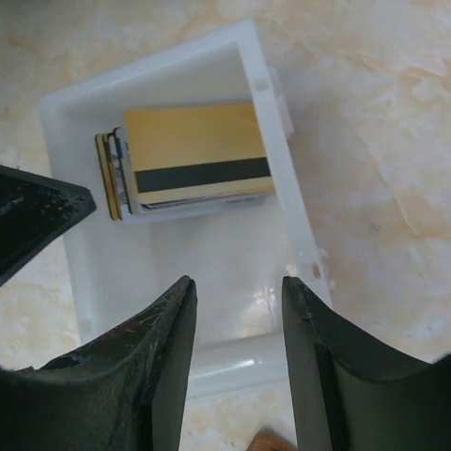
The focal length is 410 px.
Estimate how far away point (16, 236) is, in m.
0.170
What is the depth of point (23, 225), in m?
0.173
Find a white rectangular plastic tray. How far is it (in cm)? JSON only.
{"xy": [241, 248], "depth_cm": 26.2}
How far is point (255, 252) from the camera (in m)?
0.260
